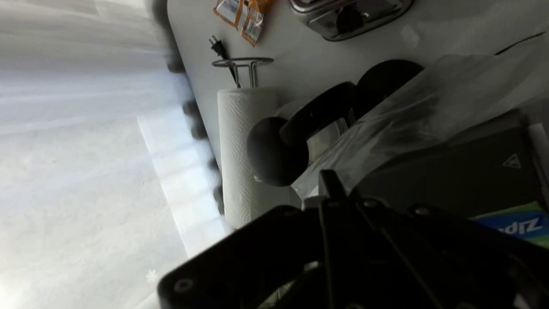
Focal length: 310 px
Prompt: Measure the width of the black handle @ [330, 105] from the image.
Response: Just about 4.4 cm.

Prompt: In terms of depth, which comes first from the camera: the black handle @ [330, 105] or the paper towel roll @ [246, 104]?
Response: The black handle, it seems.

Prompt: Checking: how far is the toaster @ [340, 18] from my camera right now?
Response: It's 44.9 cm away.

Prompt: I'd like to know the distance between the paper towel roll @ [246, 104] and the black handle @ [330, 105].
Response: About 19.5 cm.

